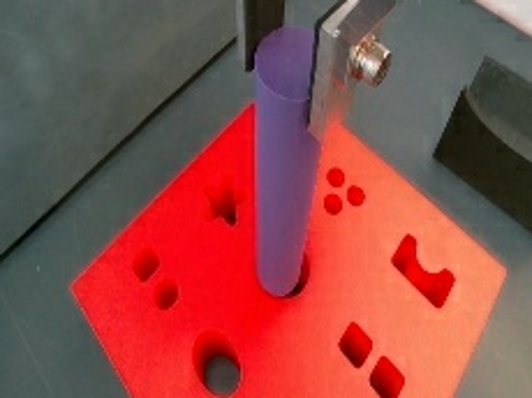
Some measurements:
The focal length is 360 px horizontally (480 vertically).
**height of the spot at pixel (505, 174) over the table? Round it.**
It's 3 centimetres up.

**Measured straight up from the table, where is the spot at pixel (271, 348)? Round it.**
Its height is 5 centimetres.

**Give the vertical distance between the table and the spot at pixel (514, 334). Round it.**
It's 0 centimetres up.

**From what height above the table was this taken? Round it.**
It's 31 centimetres up.

